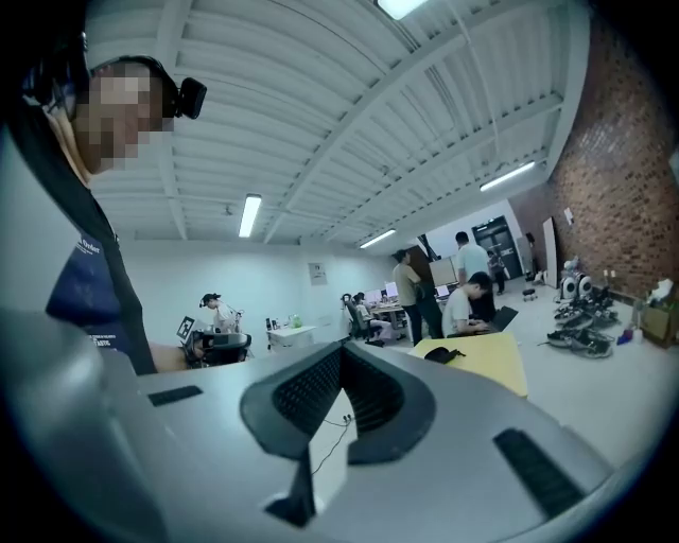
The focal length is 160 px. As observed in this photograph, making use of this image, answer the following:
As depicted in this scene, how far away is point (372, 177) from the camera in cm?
248.1

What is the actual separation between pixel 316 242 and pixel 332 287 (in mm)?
1368

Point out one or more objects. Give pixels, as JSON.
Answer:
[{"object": "table", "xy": [498, 360]}, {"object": "glasses case", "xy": [442, 355]}]

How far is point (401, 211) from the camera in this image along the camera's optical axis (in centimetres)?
388.6

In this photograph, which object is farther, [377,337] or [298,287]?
[298,287]

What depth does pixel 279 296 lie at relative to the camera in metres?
3.552

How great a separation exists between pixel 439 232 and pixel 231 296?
819.7cm

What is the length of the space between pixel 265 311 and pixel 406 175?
12.862 feet

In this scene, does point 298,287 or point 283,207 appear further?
point 298,287

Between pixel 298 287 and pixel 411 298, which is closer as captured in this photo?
pixel 411 298

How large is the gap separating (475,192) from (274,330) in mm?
5362

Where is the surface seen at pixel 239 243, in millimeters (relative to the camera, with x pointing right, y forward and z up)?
(-2385, 3332, 519)

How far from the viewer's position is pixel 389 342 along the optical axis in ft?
10.746

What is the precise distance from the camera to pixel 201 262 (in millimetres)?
2711

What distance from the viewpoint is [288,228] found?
372.4cm

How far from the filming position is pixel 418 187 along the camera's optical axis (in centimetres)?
288.2

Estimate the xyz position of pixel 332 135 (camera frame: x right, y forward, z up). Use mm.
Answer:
(-106, 1537, 1501)

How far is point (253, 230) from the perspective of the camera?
3394 mm
